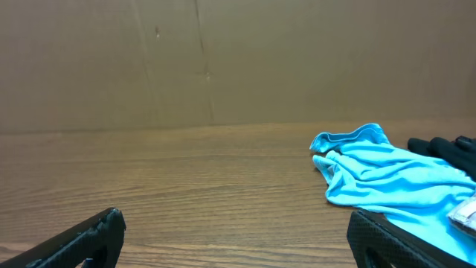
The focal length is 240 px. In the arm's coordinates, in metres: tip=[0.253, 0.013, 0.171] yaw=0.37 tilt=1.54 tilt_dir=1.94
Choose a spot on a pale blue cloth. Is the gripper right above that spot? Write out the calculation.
Pale blue cloth: pixel (396, 182)
Where the gripper would land: below the image
Error right in the image: about 0.220 m
Error up in the image: about 0.212 m
Image right, in the arm's axes = (cos(yaw), sin(yaw)) = (cos(0.37), sin(0.37)) = (0.932, 0.362)
Image up, in the arm's axes = (-sin(yaw), cos(yaw)) = (-0.362, 0.932)
Move = error right * image right + error up * image up = 0.220 * (0.932, 0.362) + 0.212 * (-0.362, 0.932) = (0.128, 0.277) m
Goal = tip + move = (0.253, 0.013) + (0.128, 0.277) = (0.381, 0.290) m
Length of the move = sqrt(0.128^2 + 0.277^2) = 0.305 m
Lined up (within 0.02 m)? 0.305 >= 0.02, so no
